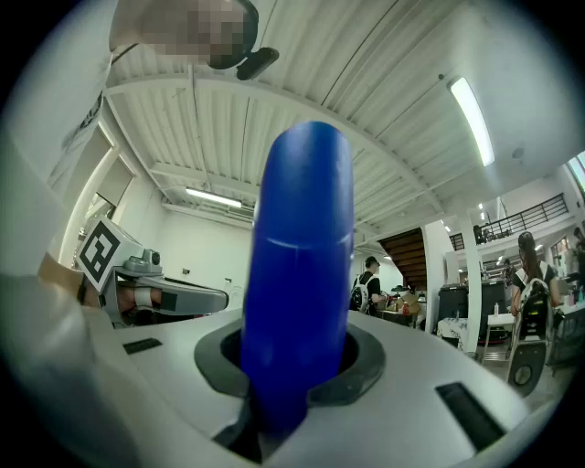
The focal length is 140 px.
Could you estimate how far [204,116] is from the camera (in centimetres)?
119.3

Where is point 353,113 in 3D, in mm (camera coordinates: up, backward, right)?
(1202, -1079, 594)

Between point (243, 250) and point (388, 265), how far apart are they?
526.9cm

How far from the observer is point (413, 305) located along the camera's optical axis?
2.096 metres

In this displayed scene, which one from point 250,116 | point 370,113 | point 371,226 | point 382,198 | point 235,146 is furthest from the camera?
point 371,226

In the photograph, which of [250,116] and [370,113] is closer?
[370,113]

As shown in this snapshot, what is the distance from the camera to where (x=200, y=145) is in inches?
59.55

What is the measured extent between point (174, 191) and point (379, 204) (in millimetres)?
4780

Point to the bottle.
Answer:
(303,265)

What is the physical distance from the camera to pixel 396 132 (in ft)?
3.667

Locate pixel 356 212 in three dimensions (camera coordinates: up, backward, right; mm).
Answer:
(440, -2869, 1350)

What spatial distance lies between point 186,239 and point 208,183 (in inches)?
76.75

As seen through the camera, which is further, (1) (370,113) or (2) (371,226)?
(2) (371,226)

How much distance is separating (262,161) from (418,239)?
3.938 m

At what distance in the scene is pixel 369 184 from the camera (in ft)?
6.571

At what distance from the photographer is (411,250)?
10.326 feet

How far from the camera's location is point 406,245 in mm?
3192

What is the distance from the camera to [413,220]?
238.8 cm
